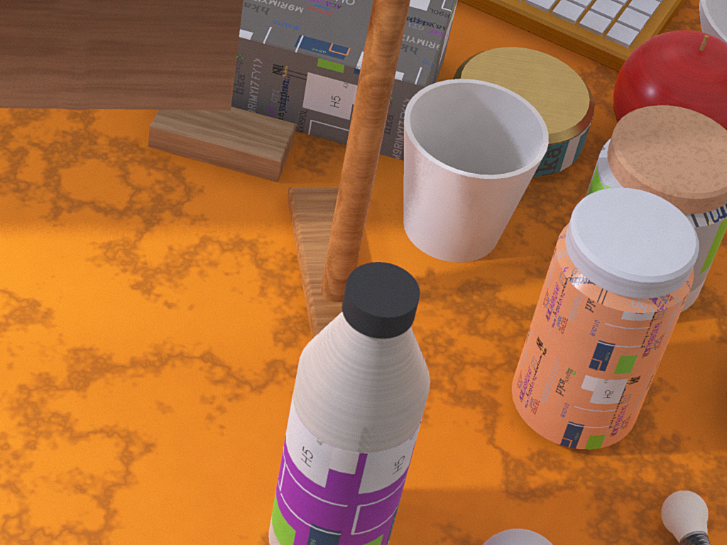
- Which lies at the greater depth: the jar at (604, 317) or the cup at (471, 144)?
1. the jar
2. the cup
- 2.
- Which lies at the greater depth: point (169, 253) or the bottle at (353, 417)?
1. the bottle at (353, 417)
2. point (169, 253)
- 2.
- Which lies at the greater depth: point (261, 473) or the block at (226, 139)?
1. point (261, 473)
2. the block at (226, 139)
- 2.
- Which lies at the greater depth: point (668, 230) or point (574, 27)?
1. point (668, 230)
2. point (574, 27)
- 2.
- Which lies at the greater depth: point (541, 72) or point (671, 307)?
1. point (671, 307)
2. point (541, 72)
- 2.
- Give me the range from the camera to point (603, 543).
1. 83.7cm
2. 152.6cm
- 1.
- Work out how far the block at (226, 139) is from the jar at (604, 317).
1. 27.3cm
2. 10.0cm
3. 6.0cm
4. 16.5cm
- 1.
